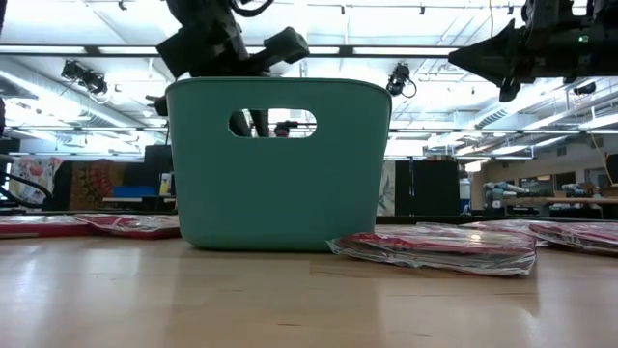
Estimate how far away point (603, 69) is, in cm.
35.6
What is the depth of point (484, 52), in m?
0.400
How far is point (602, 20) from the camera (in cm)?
37.9
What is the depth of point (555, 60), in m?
0.365
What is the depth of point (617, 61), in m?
0.346
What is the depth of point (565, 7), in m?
0.365
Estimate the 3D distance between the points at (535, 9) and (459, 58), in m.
0.106
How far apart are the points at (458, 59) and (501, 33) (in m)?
0.054
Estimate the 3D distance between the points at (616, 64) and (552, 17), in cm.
11.3
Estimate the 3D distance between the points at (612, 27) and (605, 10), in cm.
3.9
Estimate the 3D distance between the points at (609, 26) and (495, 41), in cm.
10.9
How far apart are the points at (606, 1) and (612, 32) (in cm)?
4.7
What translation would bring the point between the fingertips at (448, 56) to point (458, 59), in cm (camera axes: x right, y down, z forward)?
0.7, 0.9, -1.4
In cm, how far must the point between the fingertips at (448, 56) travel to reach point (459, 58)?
1.8
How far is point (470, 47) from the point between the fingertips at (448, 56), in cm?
2.9
